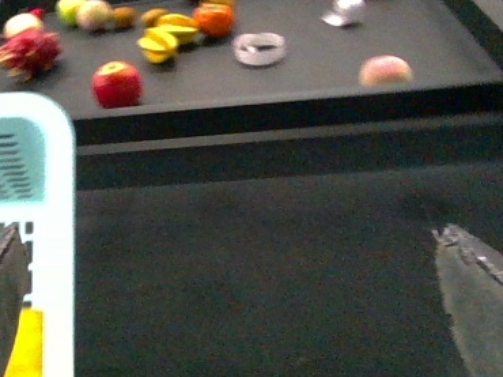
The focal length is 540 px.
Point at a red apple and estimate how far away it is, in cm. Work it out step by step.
Location: (116, 83)
Endpoints: (93, 87), (140, 81)
Size in the image = √((140 − 93)² + (87 − 81)²) = 47 px
Actual size ≈ 9.0 cm
Depth = focal length × actual size ÷ size in the image = 540 × 9.0 ÷ 47 = 103.4 cm
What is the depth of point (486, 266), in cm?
8.6
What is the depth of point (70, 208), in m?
0.35
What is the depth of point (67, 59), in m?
1.30
